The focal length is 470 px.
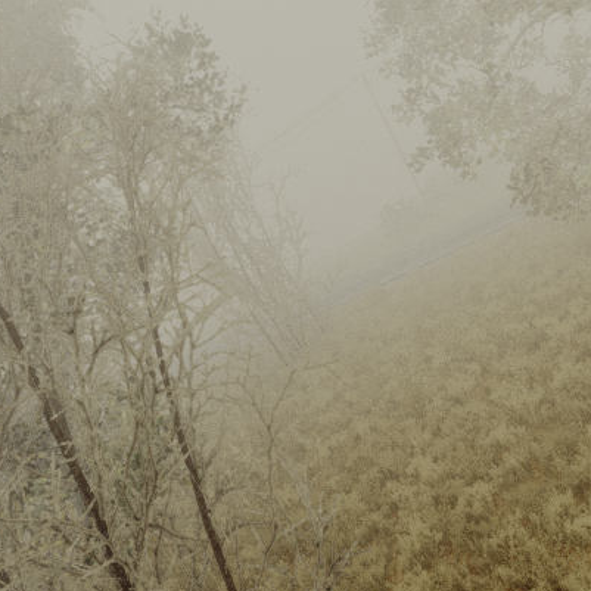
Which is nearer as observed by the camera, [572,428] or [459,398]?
[572,428]

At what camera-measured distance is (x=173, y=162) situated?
22.7 ft

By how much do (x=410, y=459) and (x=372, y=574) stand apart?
2.16 metres

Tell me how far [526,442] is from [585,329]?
333 cm

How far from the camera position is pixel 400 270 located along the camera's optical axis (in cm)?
2271

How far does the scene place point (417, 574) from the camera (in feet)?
20.2

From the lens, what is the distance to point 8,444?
8.43 meters

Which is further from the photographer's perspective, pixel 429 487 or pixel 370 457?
pixel 370 457

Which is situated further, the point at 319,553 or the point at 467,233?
the point at 467,233

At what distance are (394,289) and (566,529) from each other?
15.6 meters

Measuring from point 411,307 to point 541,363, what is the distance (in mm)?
8009

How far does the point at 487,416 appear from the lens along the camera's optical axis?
7905 mm

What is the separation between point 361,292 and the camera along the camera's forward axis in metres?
22.9

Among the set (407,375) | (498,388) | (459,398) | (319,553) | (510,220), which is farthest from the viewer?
(510,220)

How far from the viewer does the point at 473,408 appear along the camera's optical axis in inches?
321

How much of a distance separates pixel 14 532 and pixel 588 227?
1452 centimetres

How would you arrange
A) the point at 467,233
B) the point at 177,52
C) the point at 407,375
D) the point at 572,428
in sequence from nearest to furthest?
the point at 572,428, the point at 177,52, the point at 407,375, the point at 467,233

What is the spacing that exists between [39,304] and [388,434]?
6.72 metres

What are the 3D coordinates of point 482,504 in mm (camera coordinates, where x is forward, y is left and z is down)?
(6589, -2642, 2903)

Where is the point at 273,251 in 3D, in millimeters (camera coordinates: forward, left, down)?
(17873, 743, -1712)

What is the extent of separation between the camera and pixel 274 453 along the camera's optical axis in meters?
11.3

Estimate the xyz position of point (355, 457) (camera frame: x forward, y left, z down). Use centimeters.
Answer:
(899, -118, 299)

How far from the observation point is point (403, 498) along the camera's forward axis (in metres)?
7.55
